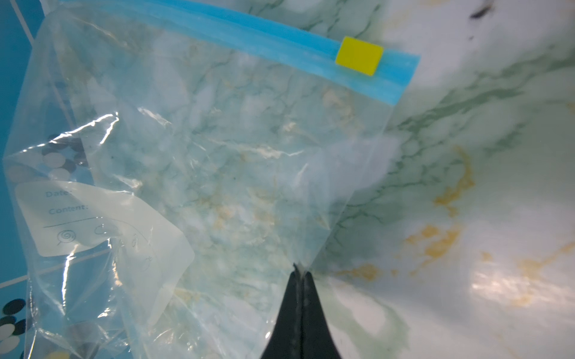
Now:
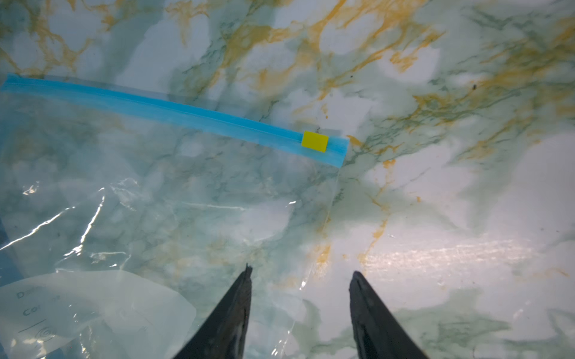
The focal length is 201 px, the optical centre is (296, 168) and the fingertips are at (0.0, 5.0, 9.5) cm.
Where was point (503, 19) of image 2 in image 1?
out of view
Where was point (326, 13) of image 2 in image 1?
out of view
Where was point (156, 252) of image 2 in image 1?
[182, 194]
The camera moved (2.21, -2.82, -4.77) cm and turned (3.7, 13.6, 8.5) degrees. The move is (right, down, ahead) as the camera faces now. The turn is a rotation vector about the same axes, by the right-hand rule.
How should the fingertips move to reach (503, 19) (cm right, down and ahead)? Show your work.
In image 1: out of view, so can't triangulate
Depth by eye ≈ 9.0 cm
Right of the camera ≈ 9.3 cm
Down from the camera ≈ -6.3 cm
From the fingertips = (right, down, depth) − fingertips = (9.3, -6.3, 9.0) − (0.0, 5.0, 9.5) = (9.3, -11.3, -0.5) cm
Between the fingers? no
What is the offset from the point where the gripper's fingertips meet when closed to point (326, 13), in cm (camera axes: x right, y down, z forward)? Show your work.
In image 1: out of view, so can't triangulate
Depth by eye ≈ 10.4 cm
Right of the camera ≈ 1.5 cm
Down from the camera ≈ -7.5 cm
From the fingertips = (right, down, depth) − fingertips = (1.5, -7.5, 10.4) − (0.0, 5.0, 9.5) = (1.5, -12.5, 0.9) cm
Between the fingers? no
